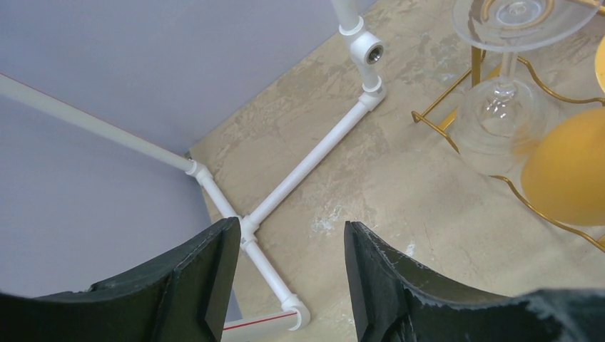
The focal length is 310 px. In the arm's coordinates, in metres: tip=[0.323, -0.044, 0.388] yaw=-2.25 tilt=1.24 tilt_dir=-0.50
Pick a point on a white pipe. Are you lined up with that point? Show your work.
White pipe: at (16, 90)
Spot straight below the gripper: (410, 267)
Offset right in the image ≈ -0.398 m
Offset up in the image ≈ 0.200 m
Image right, in the arm's axes = (cos(yaw), sin(yaw)) = (cos(-2.25), sin(-2.25)) = (-0.628, -0.778)
Image up, in the arm's axes = (-sin(yaw), cos(yaw)) = (0.778, -0.628)
Move = offset right × image right + offset up × image up = -0.398 × (-0.628, -0.778) + 0.200 × (0.778, -0.628) = (0.406, 0.184) m
New position = tip + move = (0.323, -0.044) + (0.406, 0.184) = (0.729, 0.140) m
Distance to move = √(0.406² + 0.184²) = 0.446 m
Lined up (within 0.02 m)? 0.446 ≥ 0.02, so no
